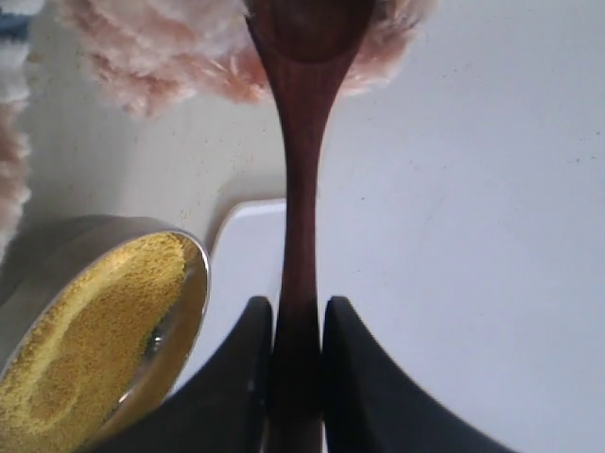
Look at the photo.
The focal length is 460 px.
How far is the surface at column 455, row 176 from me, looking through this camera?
0.519 m
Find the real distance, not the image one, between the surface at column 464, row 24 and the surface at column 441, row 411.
0.478 m
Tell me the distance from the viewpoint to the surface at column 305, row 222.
0.108 m
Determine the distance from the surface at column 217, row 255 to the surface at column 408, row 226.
0.251 m
